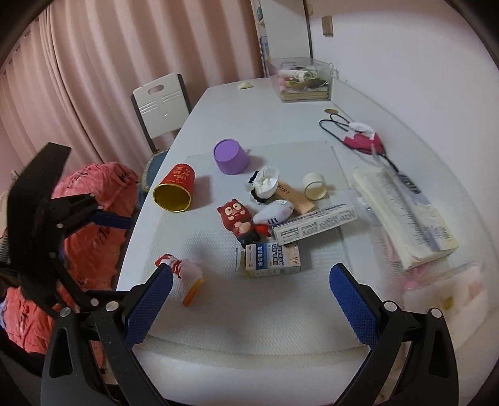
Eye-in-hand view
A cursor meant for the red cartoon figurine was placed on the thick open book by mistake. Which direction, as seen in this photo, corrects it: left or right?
left
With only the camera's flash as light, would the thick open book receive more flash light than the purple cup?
yes
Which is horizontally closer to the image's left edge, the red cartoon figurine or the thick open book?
the red cartoon figurine
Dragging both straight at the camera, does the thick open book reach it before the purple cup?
yes
